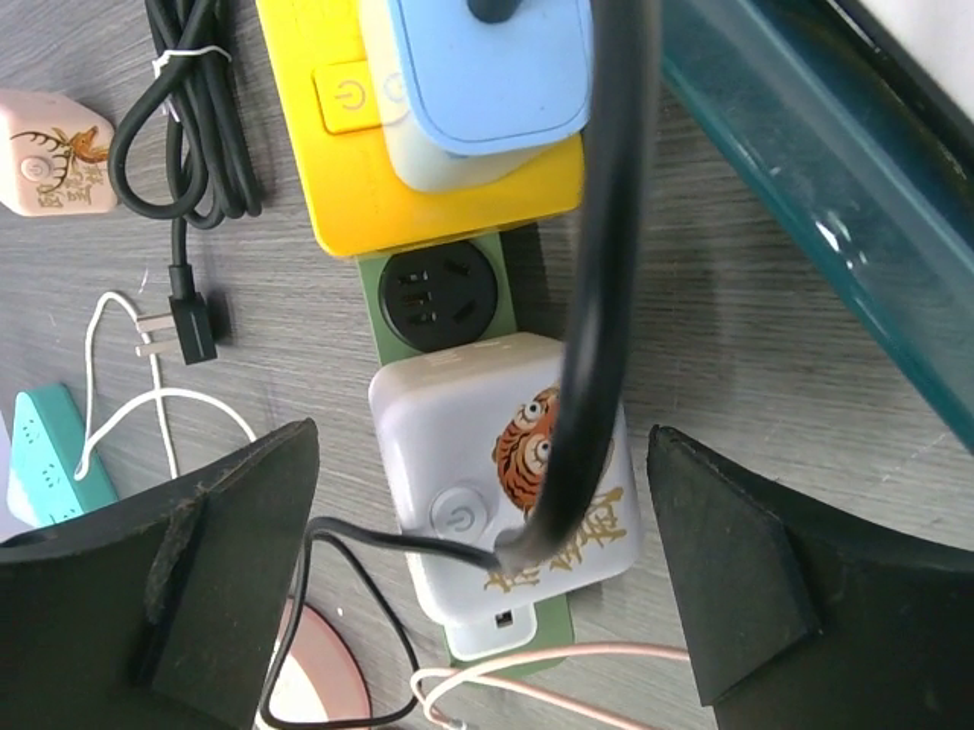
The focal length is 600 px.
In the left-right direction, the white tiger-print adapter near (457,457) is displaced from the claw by 0.4cm left.
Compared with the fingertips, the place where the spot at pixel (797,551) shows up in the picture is lower.
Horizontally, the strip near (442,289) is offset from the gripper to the left.
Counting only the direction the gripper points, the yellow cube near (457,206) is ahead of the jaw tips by 2.8cm.
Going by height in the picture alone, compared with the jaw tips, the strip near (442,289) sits higher.
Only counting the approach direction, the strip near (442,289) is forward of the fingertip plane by 4.5cm.
